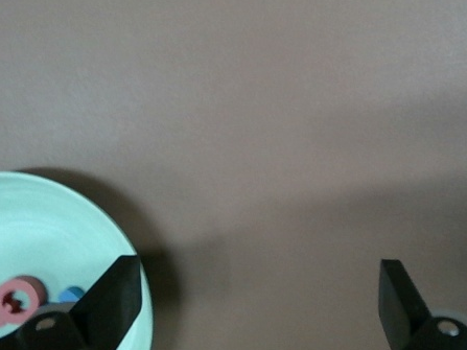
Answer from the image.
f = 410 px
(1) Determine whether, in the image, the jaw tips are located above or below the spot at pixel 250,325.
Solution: above
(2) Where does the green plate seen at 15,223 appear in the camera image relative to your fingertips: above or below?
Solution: above
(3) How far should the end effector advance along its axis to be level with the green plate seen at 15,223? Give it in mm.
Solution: 126
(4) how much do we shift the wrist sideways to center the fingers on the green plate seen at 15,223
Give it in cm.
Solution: 18.7 left
